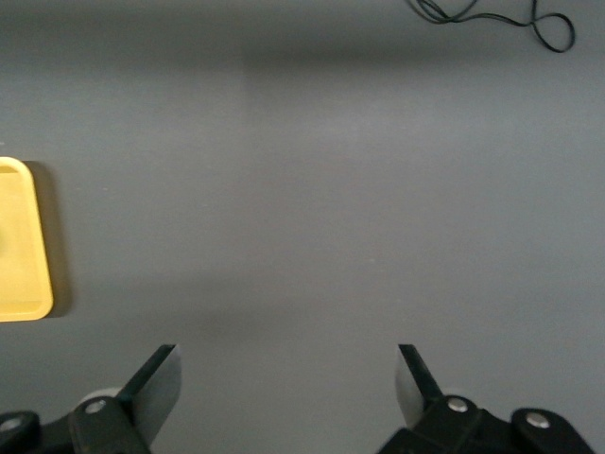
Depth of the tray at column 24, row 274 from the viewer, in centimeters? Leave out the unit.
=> 61.5
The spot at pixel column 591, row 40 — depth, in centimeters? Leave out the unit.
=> 57.2
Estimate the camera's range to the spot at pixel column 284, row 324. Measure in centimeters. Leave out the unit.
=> 63.8
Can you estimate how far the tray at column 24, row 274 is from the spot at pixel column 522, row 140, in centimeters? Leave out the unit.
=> 86.3
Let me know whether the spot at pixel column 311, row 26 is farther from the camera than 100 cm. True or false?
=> False
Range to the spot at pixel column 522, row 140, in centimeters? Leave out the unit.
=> 59.5
